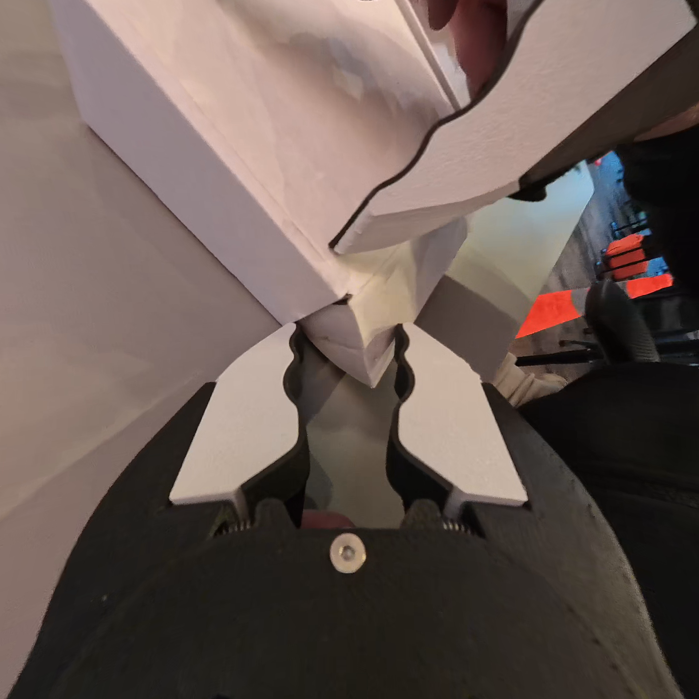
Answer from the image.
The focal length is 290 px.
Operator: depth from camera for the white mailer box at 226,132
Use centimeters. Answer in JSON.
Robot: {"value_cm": 8.6}
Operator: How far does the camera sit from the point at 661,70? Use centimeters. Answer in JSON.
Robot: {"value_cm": 6.4}
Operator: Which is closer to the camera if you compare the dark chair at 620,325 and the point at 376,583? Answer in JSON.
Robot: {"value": "point at 376,583"}
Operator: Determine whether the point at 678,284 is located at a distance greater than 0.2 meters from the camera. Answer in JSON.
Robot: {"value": true}
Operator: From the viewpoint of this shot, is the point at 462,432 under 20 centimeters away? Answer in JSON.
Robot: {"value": true}
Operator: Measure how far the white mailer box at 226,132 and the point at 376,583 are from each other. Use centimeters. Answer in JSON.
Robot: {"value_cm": 11.5}
